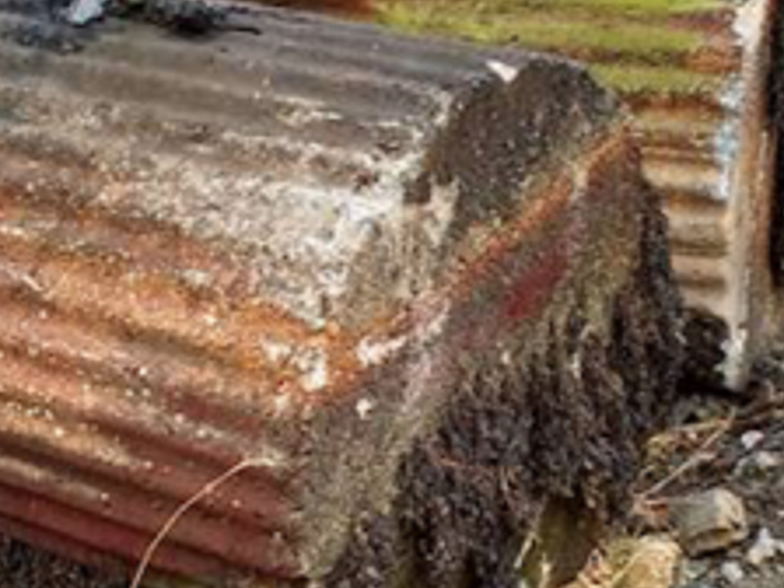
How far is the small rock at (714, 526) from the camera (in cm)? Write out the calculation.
Endpoints: (670, 521), (749, 522)
True size ≈ 15.5 cm
Apparent size = sqrt((749 - 670)^2 + (522 - 521)^2) = 79 px
Focal length ≈ 2180 px
Depth = focal length * true size / apparent size = 2180 * 15.5 / 79 = 427.7 cm
